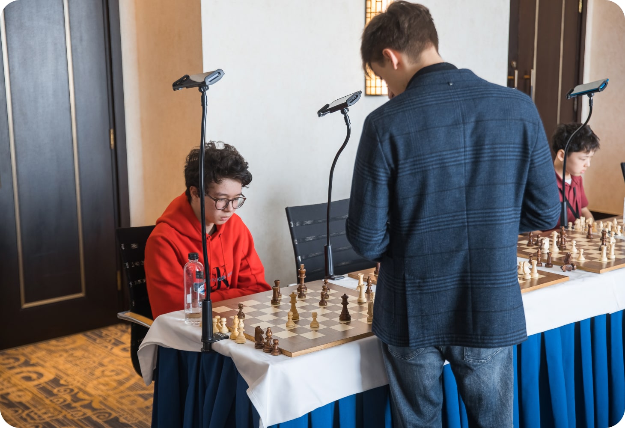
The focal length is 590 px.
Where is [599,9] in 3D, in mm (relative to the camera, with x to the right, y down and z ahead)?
(2426, -1734, 4965)

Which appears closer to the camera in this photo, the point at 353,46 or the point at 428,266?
the point at 428,266

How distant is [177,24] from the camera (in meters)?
3.03

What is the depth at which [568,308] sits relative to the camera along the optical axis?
1879 mm

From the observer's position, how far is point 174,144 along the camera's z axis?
10.6ft

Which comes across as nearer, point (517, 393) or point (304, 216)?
point (517, 393)

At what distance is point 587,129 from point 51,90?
2910 millimetres

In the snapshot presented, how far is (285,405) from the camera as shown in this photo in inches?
52.7

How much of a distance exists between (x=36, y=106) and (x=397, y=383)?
2.71 m

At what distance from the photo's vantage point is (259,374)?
4.40 ft

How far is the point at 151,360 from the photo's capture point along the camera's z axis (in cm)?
171

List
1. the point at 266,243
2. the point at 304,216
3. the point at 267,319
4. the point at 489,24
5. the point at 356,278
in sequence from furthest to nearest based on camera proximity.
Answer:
the point at 489,24, the point at 266,243, the point at 304,216, the point at 356,278, the point at 267,319

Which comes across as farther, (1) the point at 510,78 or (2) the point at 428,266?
(1) the point at 510,78

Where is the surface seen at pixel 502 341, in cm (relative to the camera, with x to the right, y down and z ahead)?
(41, 27, 125)

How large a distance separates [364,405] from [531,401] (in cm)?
62

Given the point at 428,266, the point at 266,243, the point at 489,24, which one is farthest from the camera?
the point at 489,24

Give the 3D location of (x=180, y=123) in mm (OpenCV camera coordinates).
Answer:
(-713, -485, 3154)

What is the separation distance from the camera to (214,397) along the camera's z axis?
4.89 ft

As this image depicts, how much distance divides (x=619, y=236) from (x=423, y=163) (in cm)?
195

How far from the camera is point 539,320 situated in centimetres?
179

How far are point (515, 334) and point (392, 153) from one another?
0.48 m

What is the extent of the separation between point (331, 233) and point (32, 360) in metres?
1.78

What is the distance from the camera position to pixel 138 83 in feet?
11.5
